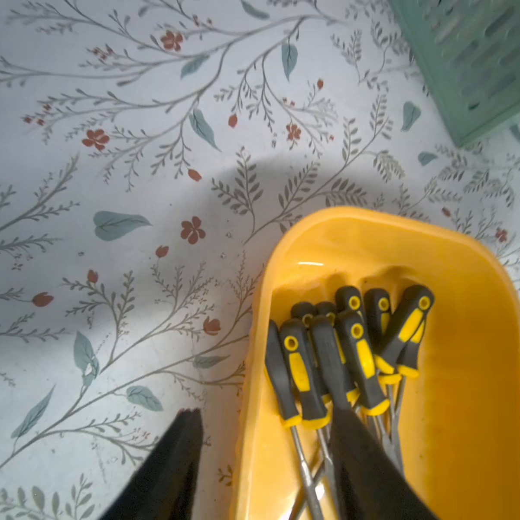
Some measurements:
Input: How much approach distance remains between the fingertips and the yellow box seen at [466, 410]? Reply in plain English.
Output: Measured along the approach axis, the fingertips are short of the yellow box seen at [466, 410] by 6.8 cm.
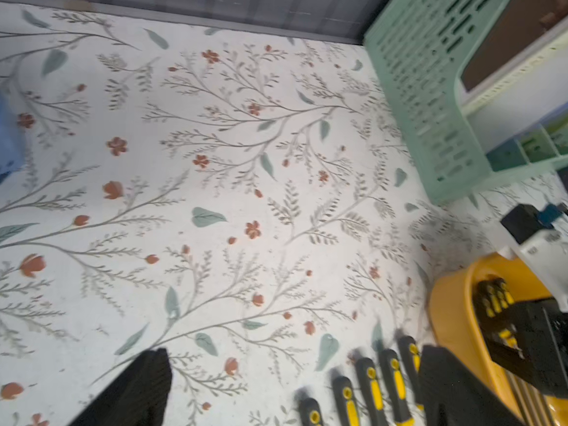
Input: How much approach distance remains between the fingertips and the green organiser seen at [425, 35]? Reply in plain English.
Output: Measured along the approach axis, the fingertips are short of the green organiser seen at [425, 35] by 36.8 cm.
